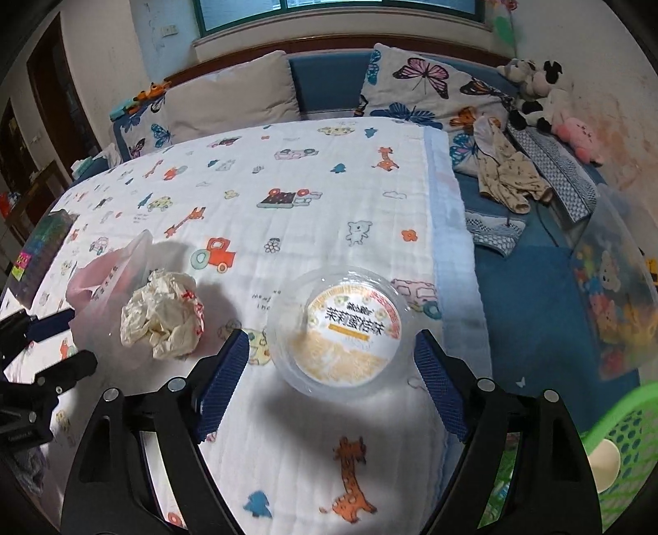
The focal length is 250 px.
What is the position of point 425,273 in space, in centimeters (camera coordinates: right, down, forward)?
(6.4, 0.5, 16.4)

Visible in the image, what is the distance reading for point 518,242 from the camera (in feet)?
1.74

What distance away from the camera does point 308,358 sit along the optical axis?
0.12 m

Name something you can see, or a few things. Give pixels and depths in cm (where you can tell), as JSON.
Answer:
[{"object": "green plastic basket", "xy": [624, 451]}, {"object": "paper wad", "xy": [162, 315], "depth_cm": 11.3}]

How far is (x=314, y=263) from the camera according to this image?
179 millimetres

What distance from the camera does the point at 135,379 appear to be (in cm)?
13.1

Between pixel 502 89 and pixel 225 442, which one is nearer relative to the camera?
pixel 225 442

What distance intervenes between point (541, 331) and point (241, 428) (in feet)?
1.88

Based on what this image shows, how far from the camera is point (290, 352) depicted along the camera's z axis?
4.66 inches

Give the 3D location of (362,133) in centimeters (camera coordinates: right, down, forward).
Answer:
(4.2, -17.3, 30.0)

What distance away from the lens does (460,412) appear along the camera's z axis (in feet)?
0.20

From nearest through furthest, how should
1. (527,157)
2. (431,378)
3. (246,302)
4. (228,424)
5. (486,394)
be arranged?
(486,394) < (431,378) < (228,424) < (246,302) < (527,157)

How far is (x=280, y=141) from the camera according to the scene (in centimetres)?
30.8

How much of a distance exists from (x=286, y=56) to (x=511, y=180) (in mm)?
946

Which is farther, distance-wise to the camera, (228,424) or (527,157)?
(527,157)

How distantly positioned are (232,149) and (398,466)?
387 millimetres

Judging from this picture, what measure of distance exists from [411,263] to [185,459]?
166 millimetres

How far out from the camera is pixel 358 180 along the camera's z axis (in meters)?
0.23
